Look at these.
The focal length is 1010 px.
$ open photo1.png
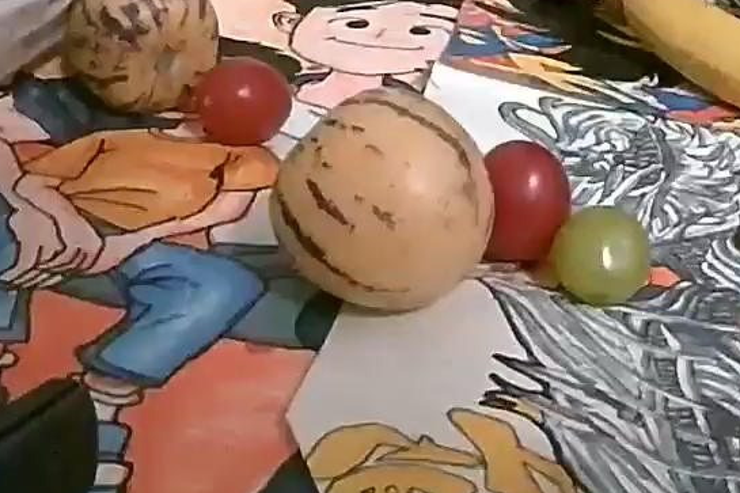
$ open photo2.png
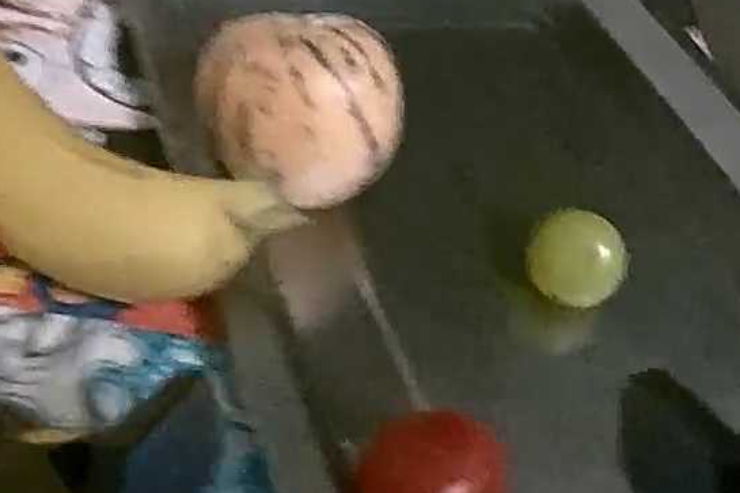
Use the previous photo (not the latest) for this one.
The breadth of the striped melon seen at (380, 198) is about 5.1 centimeters.
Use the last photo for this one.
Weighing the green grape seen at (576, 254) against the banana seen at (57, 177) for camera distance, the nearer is the banana.
